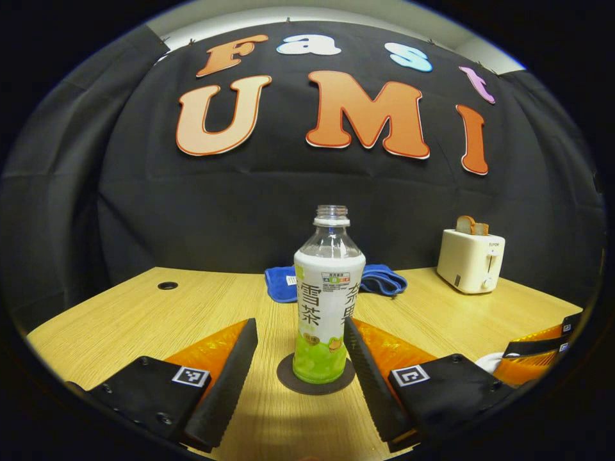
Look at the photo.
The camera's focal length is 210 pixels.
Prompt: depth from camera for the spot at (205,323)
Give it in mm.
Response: approx. 287 millimetres

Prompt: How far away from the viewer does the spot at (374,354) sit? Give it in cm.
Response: approx. 9 centimetres

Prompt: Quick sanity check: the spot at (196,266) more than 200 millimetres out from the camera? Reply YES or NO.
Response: YES

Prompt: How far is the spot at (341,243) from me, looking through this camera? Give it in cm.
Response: approx. 15 centimetres

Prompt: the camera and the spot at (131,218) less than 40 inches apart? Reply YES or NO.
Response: YES

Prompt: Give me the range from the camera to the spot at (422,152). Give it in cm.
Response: approx. 50 centimetres

